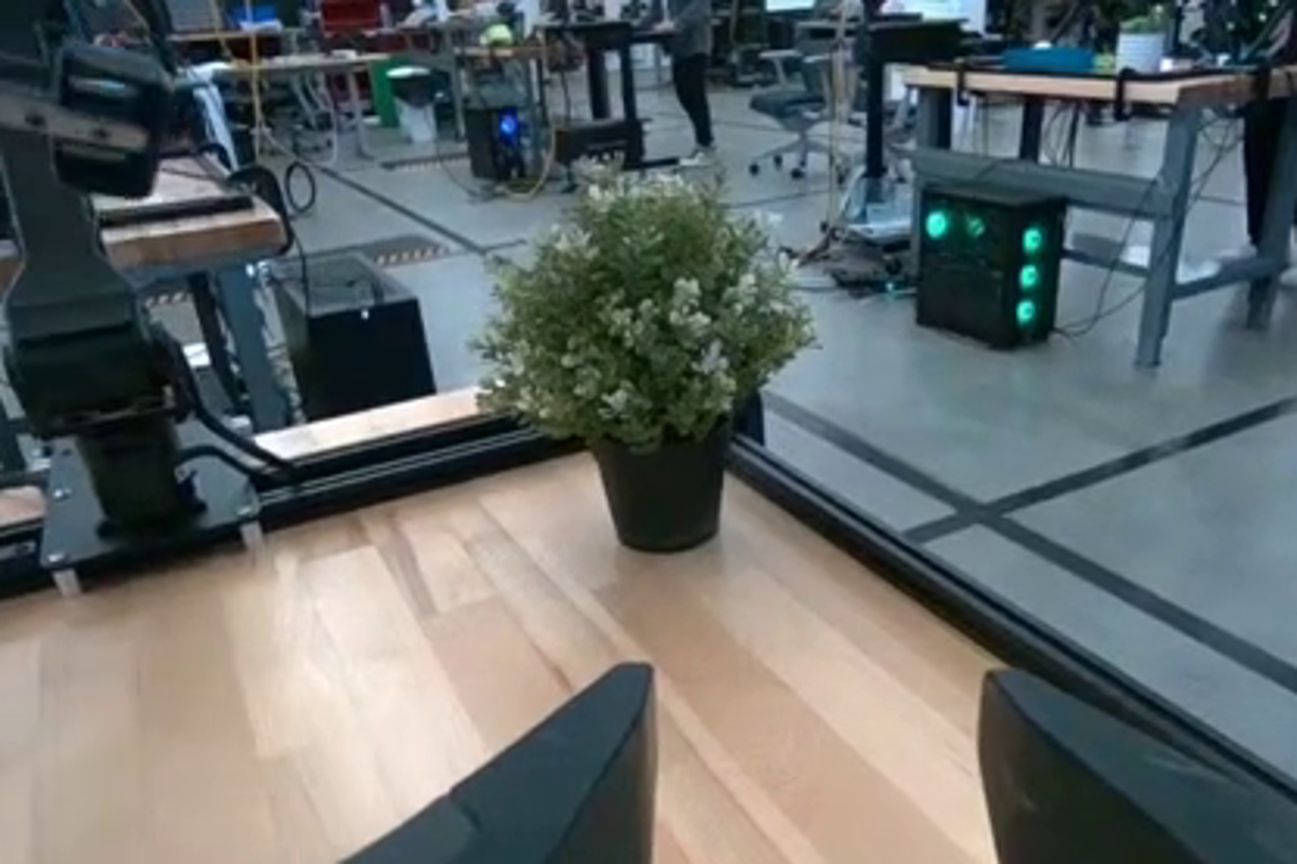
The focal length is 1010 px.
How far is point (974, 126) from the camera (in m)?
3.75
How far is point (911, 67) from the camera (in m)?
3.55
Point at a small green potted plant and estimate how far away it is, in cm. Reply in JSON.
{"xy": [650, 322], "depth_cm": 52.3}
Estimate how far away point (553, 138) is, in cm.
514.0
